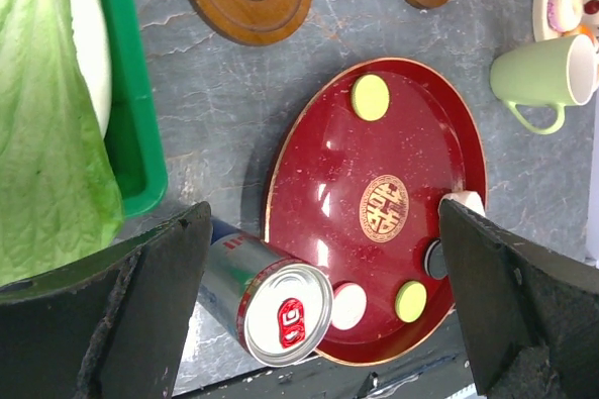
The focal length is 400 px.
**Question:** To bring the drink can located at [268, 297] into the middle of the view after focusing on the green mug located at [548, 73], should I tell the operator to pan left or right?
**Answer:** Left

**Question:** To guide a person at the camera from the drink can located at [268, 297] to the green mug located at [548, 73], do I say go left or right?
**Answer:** Right

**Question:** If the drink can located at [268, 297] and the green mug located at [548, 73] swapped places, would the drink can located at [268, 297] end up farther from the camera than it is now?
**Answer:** Yes

